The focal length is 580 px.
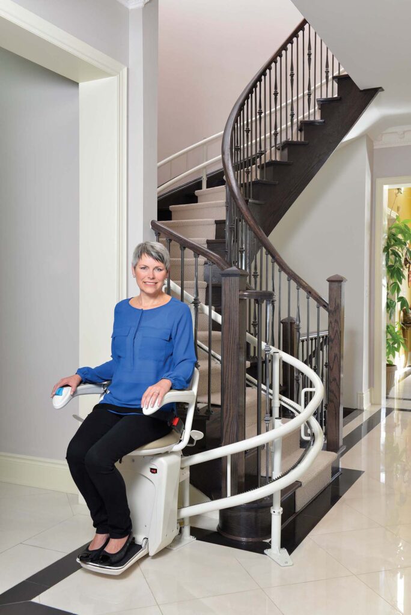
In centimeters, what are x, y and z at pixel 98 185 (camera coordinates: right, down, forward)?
(-62, -70, 334)

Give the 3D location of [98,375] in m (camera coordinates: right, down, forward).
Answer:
(-0.51, 0.32, 2.78)

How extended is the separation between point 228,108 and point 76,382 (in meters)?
5.28

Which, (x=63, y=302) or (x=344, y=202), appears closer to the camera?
(x=63, y=302)

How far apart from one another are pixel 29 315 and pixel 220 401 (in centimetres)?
143

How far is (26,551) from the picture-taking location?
9.16 feet

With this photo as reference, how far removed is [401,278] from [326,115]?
9.07ft

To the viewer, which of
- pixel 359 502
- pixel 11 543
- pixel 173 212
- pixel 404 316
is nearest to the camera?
pixel 11 543

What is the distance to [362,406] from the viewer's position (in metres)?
6.60

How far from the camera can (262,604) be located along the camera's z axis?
2.32 m

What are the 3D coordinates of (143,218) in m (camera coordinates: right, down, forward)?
(-0.36, -0.52, 3.38)

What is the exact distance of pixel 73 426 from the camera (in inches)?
142

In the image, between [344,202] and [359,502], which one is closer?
[359,502]

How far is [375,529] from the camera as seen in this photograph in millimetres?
3135

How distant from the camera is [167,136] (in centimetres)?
728

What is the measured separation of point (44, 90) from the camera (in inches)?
144

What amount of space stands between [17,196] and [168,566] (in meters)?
2.45

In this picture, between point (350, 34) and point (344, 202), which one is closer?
point (350, 34)

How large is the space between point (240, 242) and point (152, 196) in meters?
0.94

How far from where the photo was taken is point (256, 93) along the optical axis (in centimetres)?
499

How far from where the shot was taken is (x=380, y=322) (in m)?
6.97

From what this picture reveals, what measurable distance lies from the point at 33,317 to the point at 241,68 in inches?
187

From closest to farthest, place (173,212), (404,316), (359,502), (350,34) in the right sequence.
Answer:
(359,502) < (350,34) < (173,212) < (404,316)
